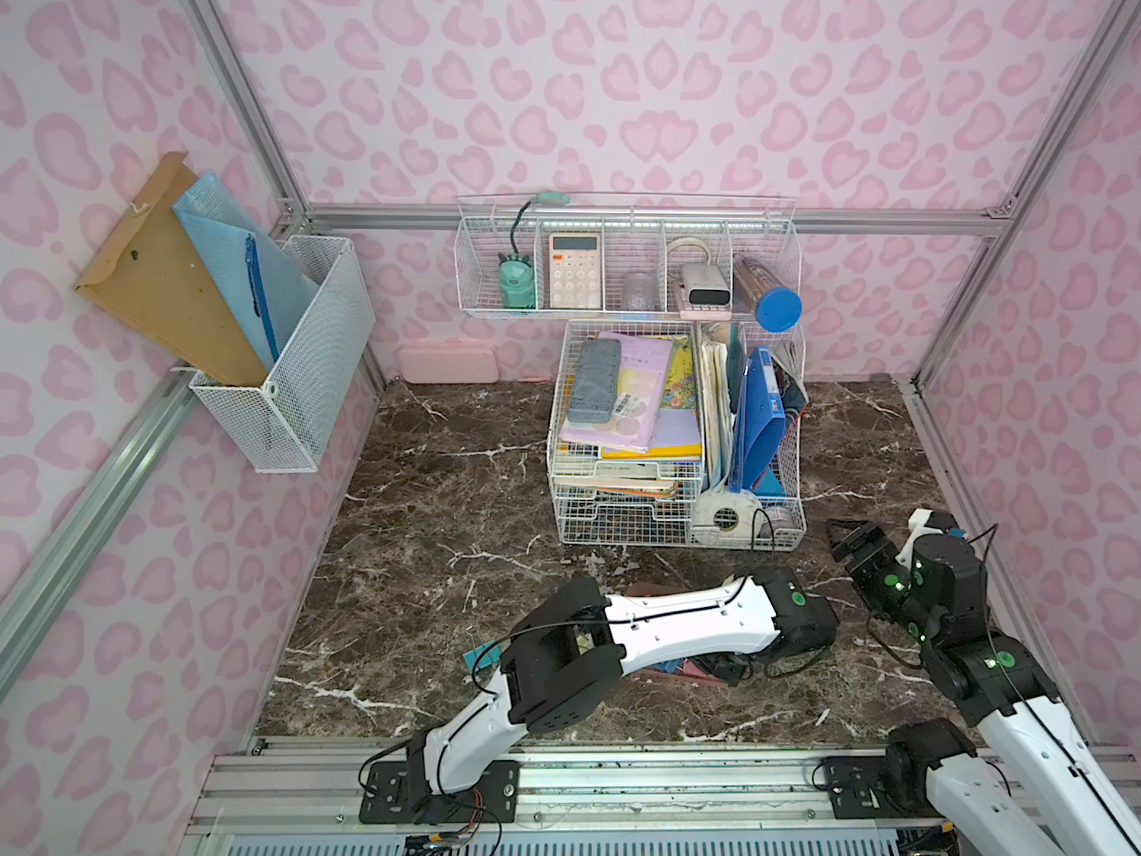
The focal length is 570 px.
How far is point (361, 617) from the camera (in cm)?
91.1
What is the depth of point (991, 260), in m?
1.008
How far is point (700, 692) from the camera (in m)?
0.830
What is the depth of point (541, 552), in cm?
97.9
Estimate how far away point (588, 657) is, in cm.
47.8
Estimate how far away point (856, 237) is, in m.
1.019
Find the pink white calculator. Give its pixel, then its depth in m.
(574, 258), 0.961 m
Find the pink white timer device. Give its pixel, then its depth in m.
(707, 297), 0.901 m
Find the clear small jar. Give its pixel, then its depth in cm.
(639, 291), 96.9 cm
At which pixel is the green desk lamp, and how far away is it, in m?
(516, 272), 0.927 m
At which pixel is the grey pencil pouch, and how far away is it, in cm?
(597, 374), 89.6 cm
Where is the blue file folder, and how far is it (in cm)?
(760, 412), 91.4 cm
